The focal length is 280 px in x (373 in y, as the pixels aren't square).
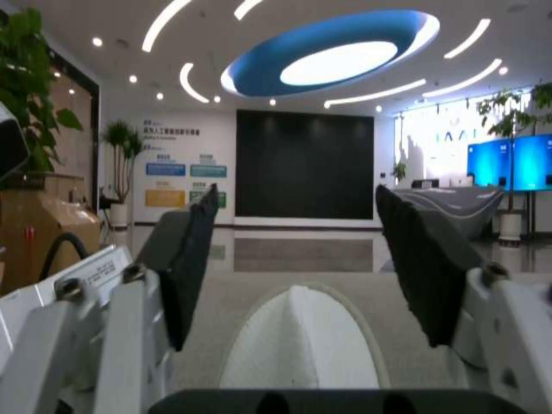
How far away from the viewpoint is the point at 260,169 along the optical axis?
5.64 metres

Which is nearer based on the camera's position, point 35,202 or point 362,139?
point 35,202

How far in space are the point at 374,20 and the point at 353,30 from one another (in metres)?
0.31

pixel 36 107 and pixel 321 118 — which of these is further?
pixel 321 118

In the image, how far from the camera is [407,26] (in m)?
4.00

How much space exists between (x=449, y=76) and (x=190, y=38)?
4553mm

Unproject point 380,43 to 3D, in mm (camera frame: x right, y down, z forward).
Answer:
(1642, -1919, 4278)

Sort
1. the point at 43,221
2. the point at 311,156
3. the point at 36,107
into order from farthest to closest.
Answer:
1. the point at 311,156
2. the point at 36,107
3. the point at 43,221

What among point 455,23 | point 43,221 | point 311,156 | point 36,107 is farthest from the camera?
point 311,156

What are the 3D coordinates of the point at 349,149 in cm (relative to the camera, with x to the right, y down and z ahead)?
(152.6, -90.6, 573.3)

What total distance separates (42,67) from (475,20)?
531.0cm

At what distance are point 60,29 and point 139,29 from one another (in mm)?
1349

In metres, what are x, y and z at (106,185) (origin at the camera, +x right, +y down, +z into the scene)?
(-3.309, -0.315, 5.321)

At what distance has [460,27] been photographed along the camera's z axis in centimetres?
395.6

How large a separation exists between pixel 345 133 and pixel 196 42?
3.16 metres

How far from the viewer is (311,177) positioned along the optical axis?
5.61 metres

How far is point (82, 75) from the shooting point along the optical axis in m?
5.37

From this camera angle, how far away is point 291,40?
427.2 cm

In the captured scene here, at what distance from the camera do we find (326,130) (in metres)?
5.72

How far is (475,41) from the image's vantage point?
4.13 metres

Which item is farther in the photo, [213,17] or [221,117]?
[221,117]

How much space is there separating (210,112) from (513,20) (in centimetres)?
511.2

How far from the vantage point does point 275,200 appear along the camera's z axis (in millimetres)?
5523
